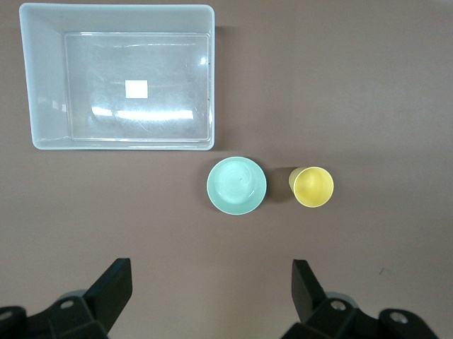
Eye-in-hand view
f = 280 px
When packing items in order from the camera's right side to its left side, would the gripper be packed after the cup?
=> Yes
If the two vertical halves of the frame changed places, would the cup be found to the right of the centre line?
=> No
